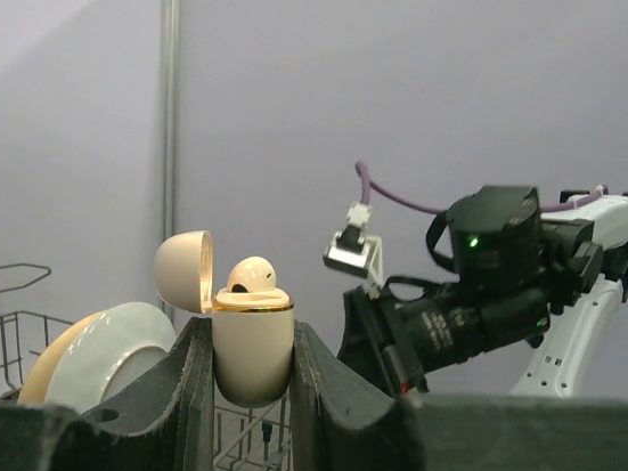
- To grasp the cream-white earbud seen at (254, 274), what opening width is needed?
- 12 millimetres
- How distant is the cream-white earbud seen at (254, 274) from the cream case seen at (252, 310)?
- 13 millimetres
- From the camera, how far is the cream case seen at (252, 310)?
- 112 millimetres
